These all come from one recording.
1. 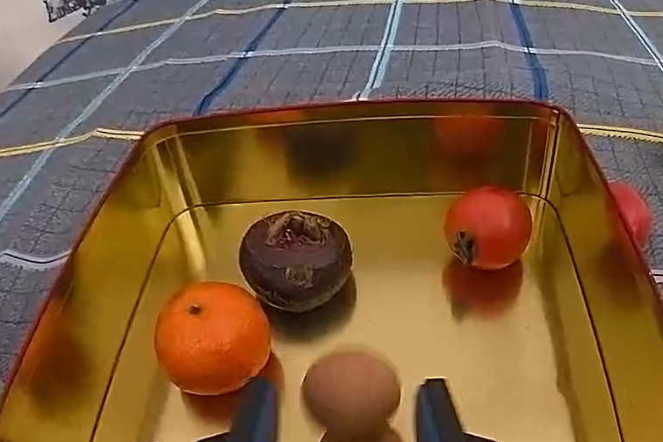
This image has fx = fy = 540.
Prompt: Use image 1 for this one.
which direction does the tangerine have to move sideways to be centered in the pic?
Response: Right.

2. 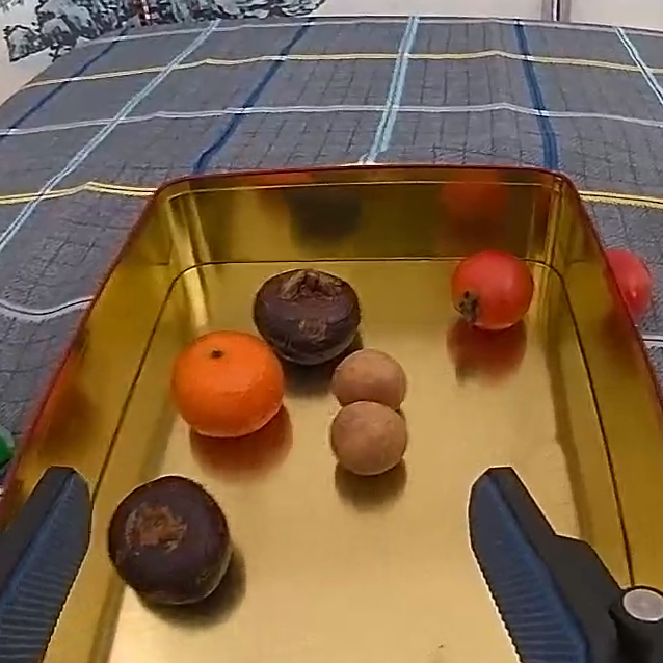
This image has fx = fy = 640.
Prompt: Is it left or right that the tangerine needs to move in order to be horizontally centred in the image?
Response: Right.

